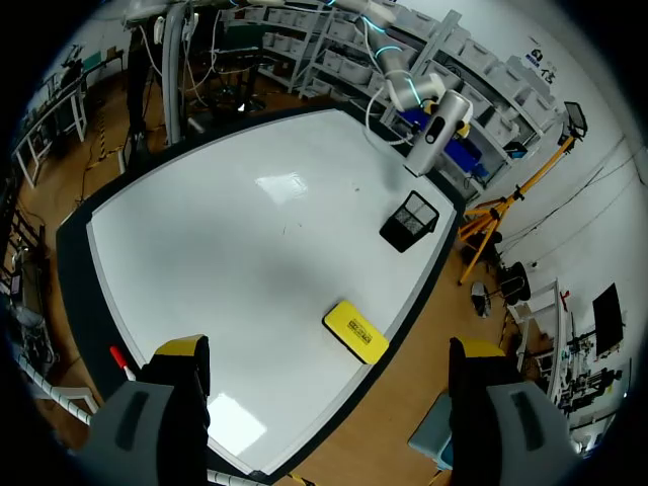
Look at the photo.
Of the spot at pixel (361, 290) and the spot at pixel (393, 204), the camera is farther from the spot at pixel (393, 204).
The spot at pixel (410, 379) lies at a distance from the spot at pixel (393, 204) of about one hundred fourteen centimetres.
Along the optical axis, the spot at pixel (266, 197) is offset behind the probe located at (435, 137) by ten centimetres.
The eraser located at (354, 330) and the whiteboard located at (244, 254) sit about twenty-one centimetres from each other.
